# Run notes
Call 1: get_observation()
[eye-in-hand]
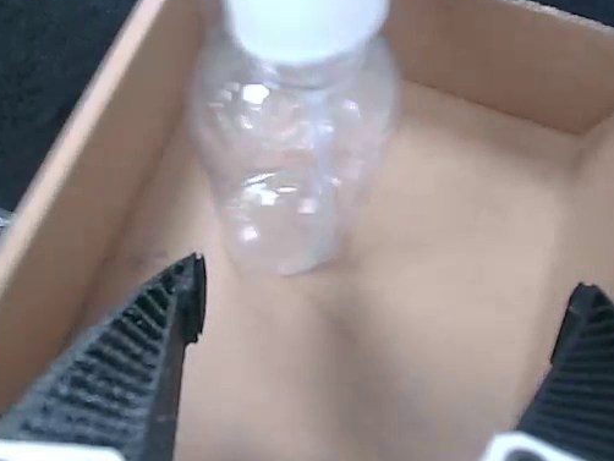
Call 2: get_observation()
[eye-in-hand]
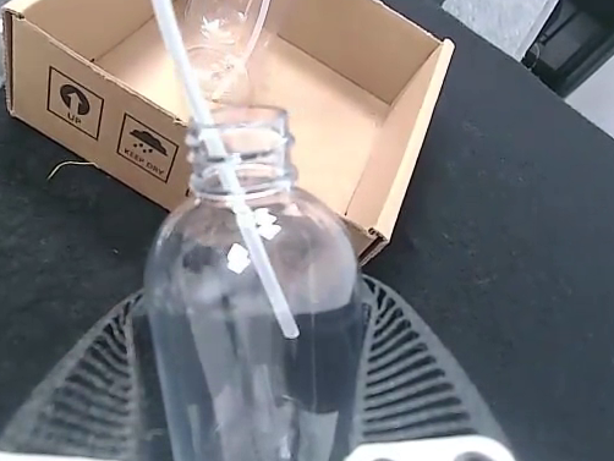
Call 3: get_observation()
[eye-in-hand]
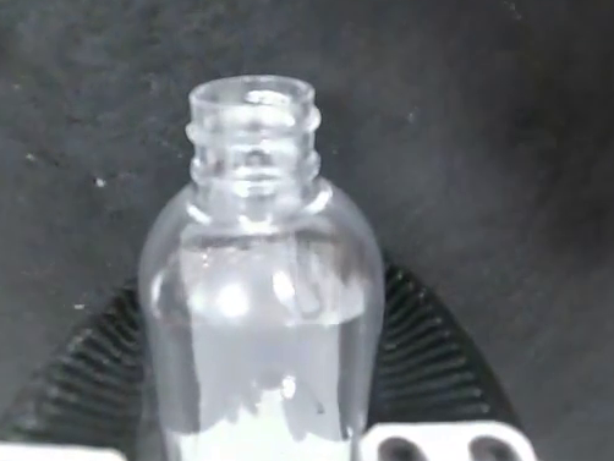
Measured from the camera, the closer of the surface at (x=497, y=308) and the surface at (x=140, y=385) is the surface at (x=140, y=385).
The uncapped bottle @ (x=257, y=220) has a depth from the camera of 10.6 cm.
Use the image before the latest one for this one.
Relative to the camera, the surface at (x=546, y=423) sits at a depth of 24.5 cm.
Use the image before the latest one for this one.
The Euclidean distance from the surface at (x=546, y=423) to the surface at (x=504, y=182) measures 13.1 cm.
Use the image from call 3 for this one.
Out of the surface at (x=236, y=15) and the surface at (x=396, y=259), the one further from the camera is the surface at (x=396, y=259).
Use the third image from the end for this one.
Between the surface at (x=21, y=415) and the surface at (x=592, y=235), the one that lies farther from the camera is the surface at (x=592, y=235).
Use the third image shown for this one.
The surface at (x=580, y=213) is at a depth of 12.1 cm.
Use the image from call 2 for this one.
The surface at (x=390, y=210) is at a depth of 19.2 cm.
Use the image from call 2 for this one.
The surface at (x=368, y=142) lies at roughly 28.4 cm from the camera.
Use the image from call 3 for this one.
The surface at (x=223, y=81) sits 10.1 cm from the camera.
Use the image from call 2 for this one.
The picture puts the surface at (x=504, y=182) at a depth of 31.9 cm.
